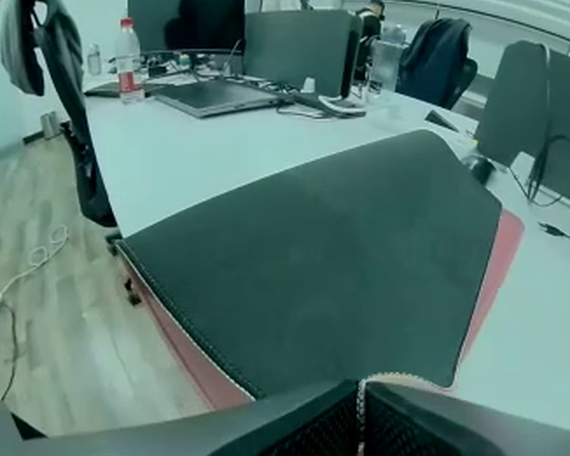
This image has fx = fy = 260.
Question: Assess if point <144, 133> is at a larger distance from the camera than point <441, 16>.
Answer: no

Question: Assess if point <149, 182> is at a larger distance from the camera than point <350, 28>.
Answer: no

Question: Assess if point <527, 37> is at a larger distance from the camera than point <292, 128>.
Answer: yes

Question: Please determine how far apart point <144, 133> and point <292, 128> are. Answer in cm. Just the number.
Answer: 27.9

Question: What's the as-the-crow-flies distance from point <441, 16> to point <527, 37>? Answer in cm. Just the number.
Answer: 117.5

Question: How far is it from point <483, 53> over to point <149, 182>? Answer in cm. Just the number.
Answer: 386.5

